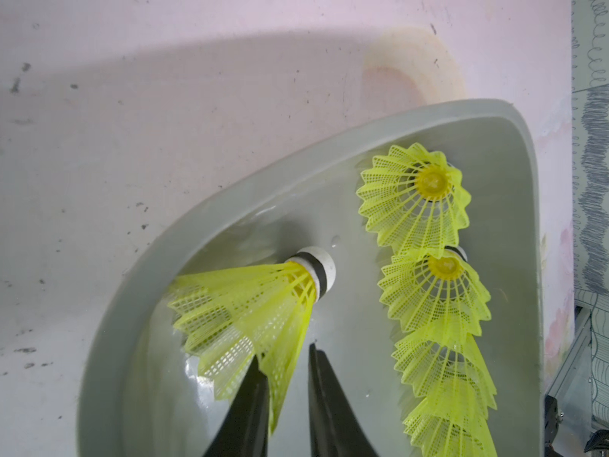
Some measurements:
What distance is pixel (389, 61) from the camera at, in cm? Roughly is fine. Around 18 cm
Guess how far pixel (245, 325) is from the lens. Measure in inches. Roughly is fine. Around 4 in
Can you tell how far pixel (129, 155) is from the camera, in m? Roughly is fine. Around 0.10 m
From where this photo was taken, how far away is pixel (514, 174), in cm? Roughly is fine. Around 18 cm
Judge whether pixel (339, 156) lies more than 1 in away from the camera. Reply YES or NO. YES
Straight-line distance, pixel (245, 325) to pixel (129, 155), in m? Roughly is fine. Around 0.08 m
